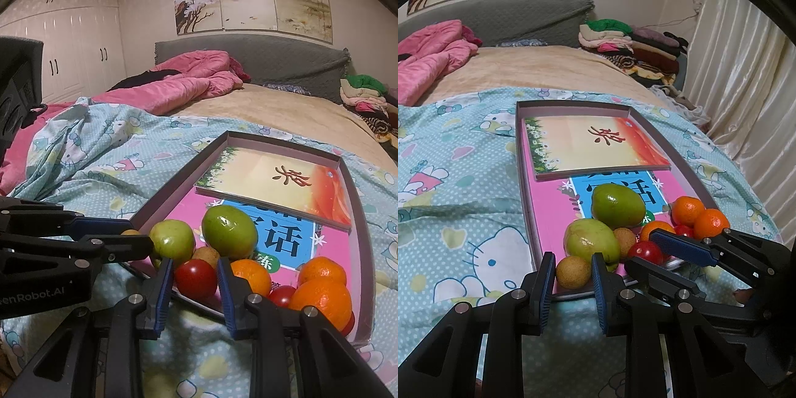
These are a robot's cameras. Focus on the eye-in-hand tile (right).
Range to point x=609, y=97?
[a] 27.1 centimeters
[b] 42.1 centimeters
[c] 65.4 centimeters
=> [b]
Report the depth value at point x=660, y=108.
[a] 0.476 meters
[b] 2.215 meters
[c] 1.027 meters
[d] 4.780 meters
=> [a]
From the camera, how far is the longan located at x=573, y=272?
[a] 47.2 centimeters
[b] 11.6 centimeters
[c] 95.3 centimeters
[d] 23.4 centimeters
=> [b]
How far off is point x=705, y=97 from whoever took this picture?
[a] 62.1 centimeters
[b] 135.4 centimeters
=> [b]
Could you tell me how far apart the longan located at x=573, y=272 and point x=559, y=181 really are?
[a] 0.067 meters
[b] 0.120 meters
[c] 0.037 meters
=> [b]
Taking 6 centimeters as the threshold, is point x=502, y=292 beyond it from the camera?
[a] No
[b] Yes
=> [b]
